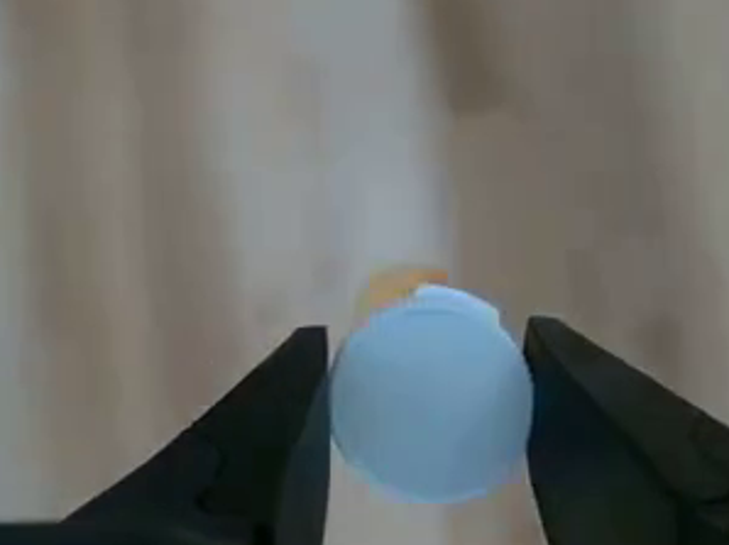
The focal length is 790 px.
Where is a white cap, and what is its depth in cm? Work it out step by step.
Position in the image: (431, 377)
Endpoints: (431, 287), (431, 502)
Size in the image = 502 - 287 = 215 px
Real size ~ 2.7 cm
Distance = focal length * real size / size in the image = 790 * 2.7 / 215 = 9.9 cm
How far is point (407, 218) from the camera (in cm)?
33.2
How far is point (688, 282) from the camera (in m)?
0.341
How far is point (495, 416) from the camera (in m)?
0.098
